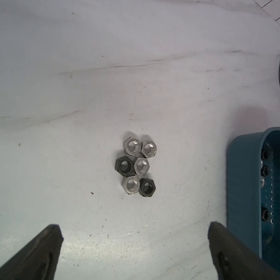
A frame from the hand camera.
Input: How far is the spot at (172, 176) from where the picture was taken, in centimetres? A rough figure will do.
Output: 26 cm
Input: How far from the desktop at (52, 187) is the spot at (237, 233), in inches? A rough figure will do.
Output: 12 in
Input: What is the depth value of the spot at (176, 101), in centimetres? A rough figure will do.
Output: 27 cm
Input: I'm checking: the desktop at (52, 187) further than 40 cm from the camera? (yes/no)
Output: No
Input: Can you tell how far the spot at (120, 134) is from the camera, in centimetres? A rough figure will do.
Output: 22 cm
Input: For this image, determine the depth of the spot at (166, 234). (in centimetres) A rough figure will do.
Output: 26 cm
